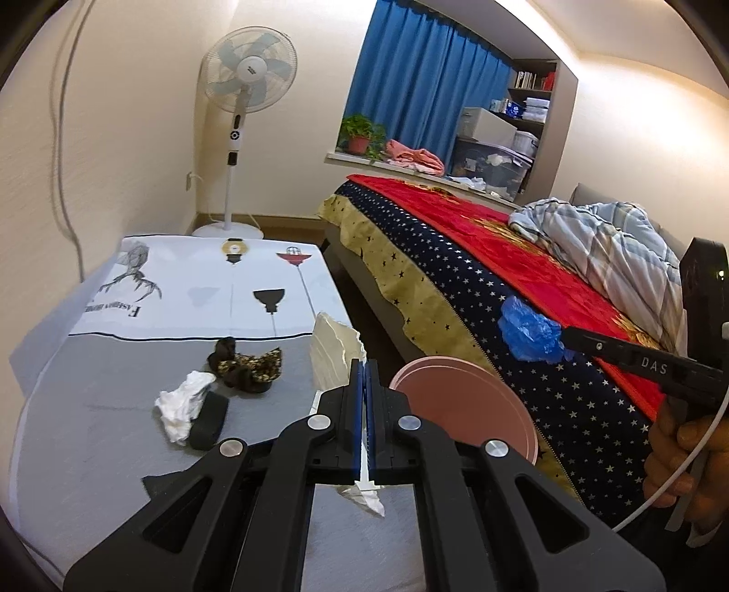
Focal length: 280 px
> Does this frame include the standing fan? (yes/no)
Yes.
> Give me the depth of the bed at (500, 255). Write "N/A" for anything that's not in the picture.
Around 55.3cm.
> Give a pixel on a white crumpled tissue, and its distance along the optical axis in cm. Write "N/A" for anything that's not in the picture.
(182, 405), 22.8cm
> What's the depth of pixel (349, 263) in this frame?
Around 105.5cm.
